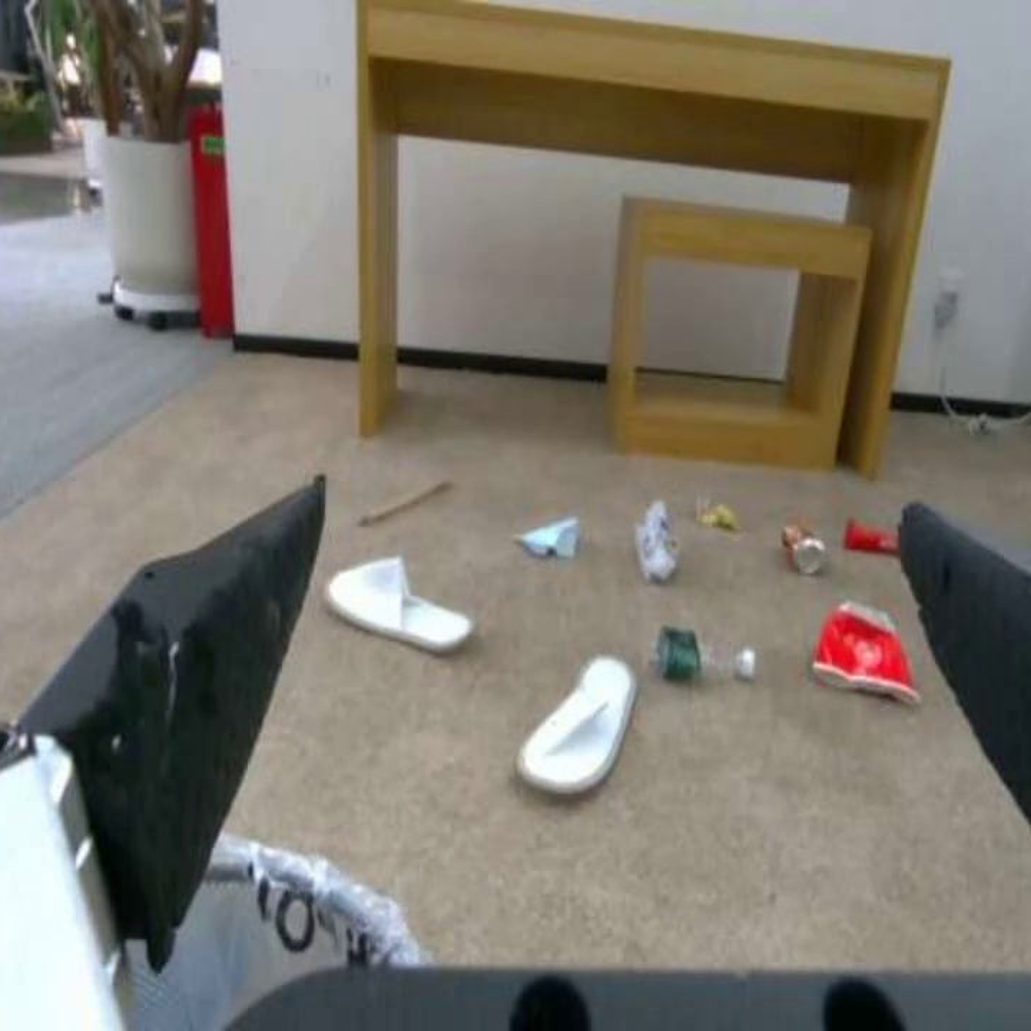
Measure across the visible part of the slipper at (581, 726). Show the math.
Physical span ~ 9.2 cm
Endpoints: (558, 708), (617, 755)
Span in the image = sqrt((617 - 558)**2 + (755 - 708)**2) = 75 px
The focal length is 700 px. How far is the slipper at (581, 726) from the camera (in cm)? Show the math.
Distance from the camera = focal length * physical span / span in the image = 700 * 9.2 / 75 = 85.9 cm
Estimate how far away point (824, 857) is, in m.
0.77
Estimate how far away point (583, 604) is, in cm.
114.9
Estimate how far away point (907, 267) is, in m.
1.63
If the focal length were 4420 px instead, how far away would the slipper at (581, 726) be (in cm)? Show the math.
Distance from the camera = focal length * physical span / span in the image = 4420 * 9.2 / 75 = 542.2 cm
